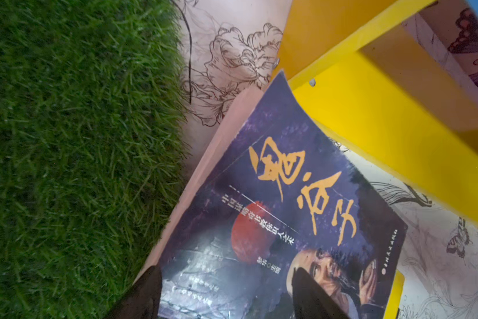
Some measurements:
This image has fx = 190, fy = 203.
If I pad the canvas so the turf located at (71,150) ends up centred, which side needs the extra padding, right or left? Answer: Left.
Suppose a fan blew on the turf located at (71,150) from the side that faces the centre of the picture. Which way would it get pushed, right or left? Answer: Left.
